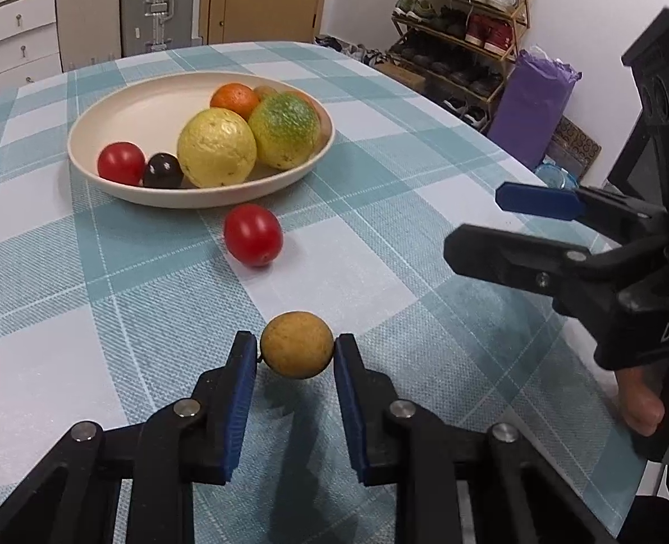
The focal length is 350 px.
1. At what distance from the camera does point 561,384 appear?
0.164 metres.
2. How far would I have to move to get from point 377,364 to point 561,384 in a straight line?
0.119 metres.
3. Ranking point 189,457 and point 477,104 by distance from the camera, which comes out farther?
Point 477,104.
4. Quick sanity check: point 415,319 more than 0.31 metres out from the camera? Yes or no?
No.
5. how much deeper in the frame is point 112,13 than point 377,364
0.782 metres.
